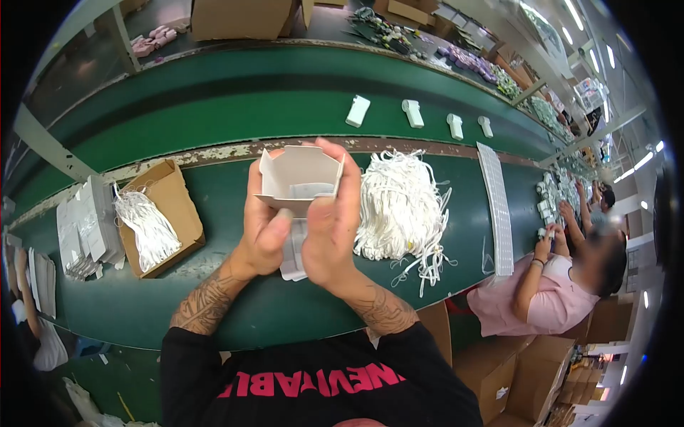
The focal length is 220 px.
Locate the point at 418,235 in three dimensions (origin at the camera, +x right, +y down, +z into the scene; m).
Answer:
(0.173, 0.035, 0.440)

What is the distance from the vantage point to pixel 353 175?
0.193 metres

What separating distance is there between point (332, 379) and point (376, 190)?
0.336m

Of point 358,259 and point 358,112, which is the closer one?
point 358,259

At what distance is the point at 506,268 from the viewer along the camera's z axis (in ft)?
1.840

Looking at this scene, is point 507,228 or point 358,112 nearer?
point 358,112

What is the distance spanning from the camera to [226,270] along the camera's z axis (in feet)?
0.813

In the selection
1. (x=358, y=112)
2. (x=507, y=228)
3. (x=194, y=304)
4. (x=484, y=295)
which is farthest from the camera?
(x=484, y=295)

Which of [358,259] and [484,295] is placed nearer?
[358,259]

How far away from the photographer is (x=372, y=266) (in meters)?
0.459

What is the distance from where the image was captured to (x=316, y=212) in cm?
16.1

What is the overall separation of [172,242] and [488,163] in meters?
0.953

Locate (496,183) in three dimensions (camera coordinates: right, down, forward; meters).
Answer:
(0.575, -0.126, 0.627)

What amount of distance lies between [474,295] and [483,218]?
0.496 metres

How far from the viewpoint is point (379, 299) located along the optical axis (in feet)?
0.930

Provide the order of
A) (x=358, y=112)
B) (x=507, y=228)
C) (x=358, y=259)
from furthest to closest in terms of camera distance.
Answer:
(x=507, y=228)
(x=358, y=112)
(x=358, y=259)

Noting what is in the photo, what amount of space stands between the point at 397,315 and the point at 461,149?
60.0 cm

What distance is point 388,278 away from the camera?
1.526 feet

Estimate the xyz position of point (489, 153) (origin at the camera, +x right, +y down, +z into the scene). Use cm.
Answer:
(58.7, -25.2, 66.4)

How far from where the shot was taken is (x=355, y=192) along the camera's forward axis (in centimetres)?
19.7

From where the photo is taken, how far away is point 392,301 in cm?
31.0

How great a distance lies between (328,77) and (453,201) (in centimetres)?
62.4

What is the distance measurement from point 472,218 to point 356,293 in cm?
51.7
